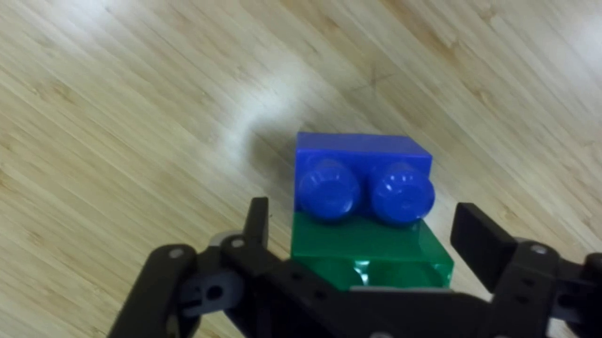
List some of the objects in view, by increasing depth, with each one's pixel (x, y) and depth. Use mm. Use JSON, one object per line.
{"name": "green toy brick", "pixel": [358, 250], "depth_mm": 127}
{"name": "blue toy brick", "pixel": [384, 178], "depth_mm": 135}

